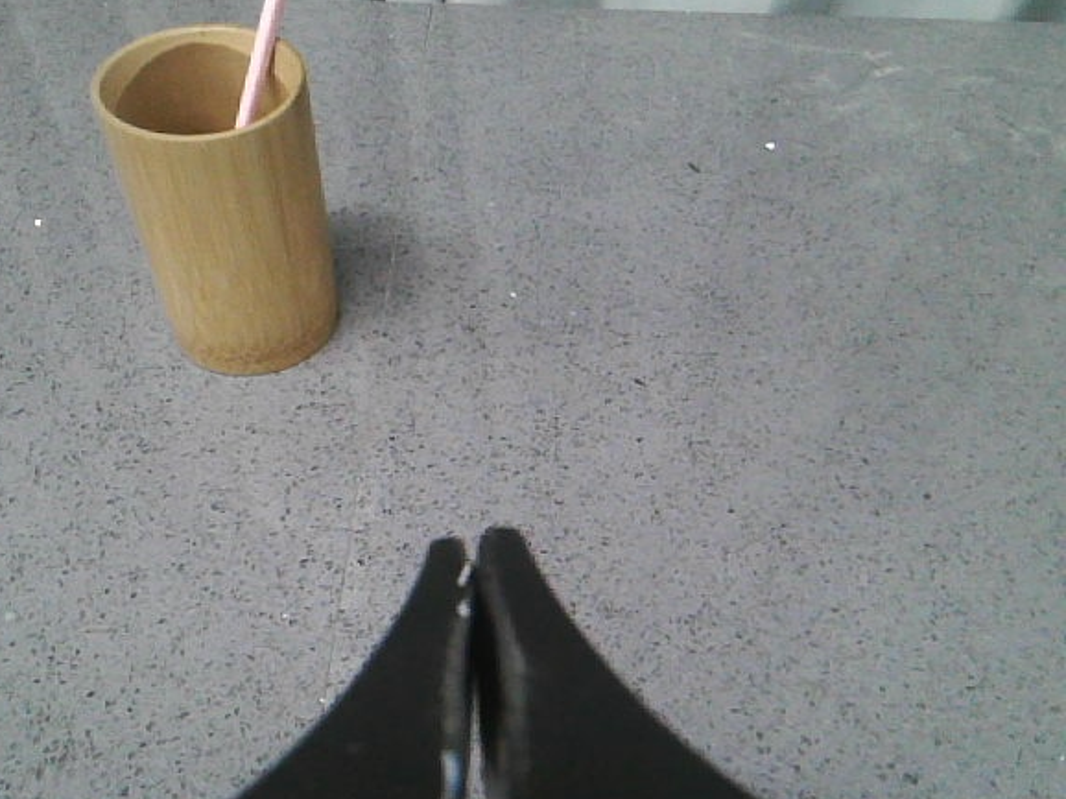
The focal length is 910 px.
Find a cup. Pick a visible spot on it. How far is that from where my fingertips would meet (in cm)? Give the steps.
Where the fingertips would meet: at (493, 604), depth ≈ 11.7 cm
Cup: at (227, 202), depth ≈ 33.5 cm
Forward = object depth − fingertip depth = 33.5 − 11.7 = 21.8 cm
Right of the fingertips ≈ -9.2 cm
Down from the fingertips ≈ -8.8 cm
Distance = √(forward² + right² + down²) = √(21.8² + (-9.2)² + (-8.8)²) = 25.2 cm
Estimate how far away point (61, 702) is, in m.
0.313
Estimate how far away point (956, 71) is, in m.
0.604
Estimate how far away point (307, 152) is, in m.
0.349
